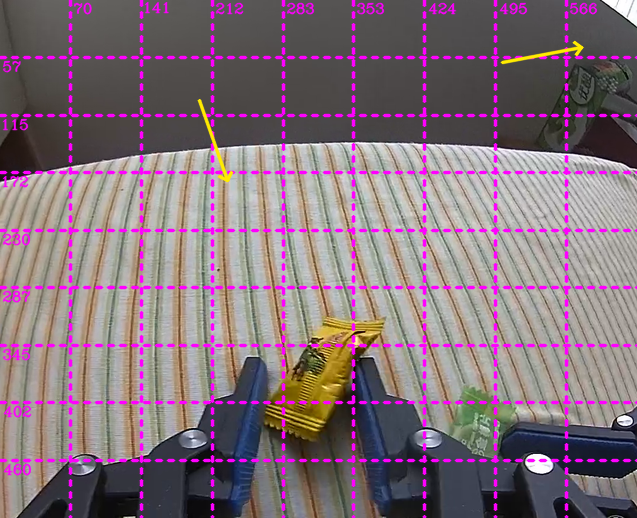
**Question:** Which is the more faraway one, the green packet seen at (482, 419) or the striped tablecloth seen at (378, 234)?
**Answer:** the striped tablecloth

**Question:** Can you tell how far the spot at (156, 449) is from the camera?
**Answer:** approximately 70 mm

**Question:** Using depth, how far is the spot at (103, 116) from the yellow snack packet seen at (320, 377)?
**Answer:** approximately 609 mm

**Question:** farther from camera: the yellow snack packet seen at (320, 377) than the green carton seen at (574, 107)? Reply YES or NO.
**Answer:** NO

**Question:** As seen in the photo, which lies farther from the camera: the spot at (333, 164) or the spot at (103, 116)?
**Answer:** the spot at (103, 116)

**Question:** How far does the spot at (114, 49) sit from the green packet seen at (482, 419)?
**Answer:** approximately 618 mm

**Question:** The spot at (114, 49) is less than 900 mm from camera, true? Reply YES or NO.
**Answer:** YES

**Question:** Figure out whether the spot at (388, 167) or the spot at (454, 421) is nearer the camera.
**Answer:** the spot at (454, 421)

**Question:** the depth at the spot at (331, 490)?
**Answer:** approximately 101 mm

